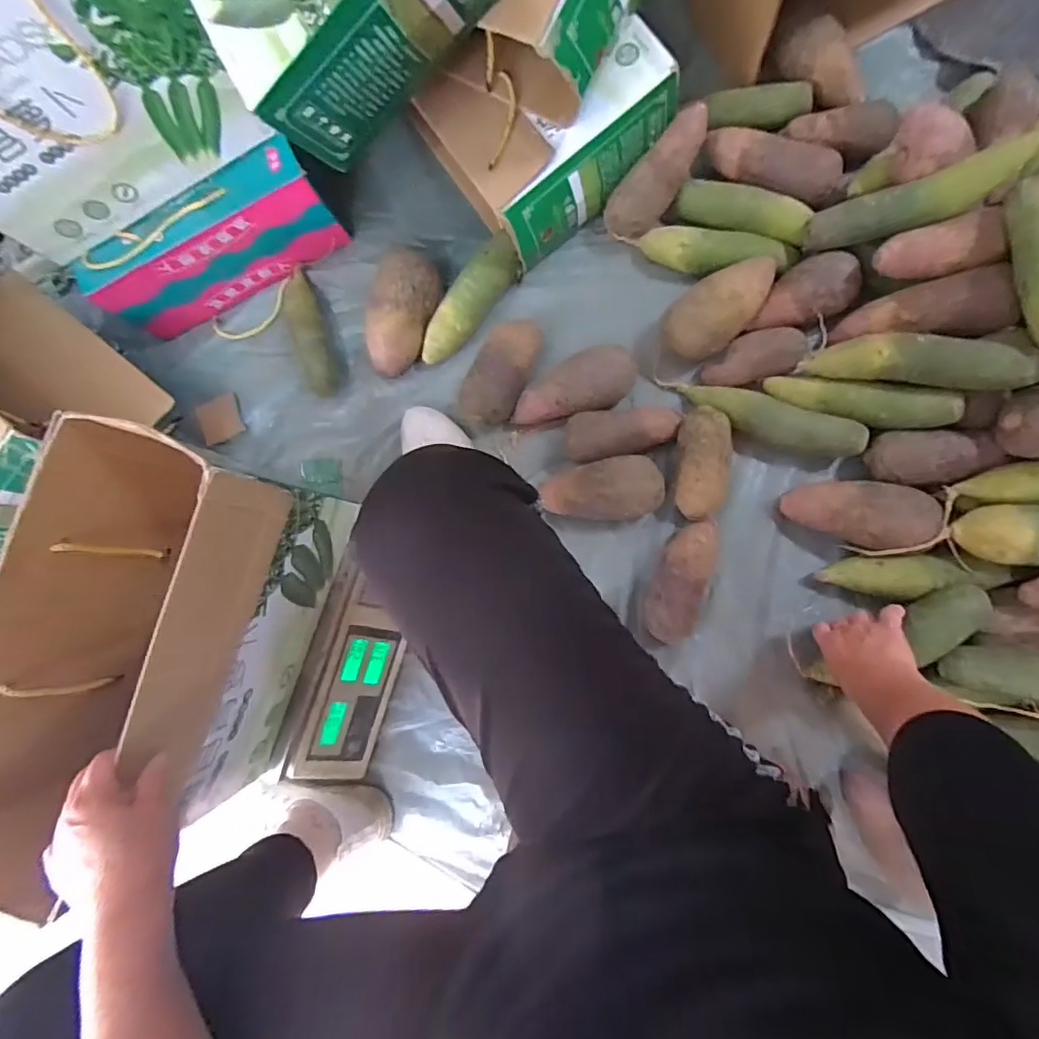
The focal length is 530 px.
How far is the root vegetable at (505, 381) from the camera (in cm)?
72.3
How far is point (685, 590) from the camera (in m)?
0.64
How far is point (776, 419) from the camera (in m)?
0.65
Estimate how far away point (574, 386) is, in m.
0.66
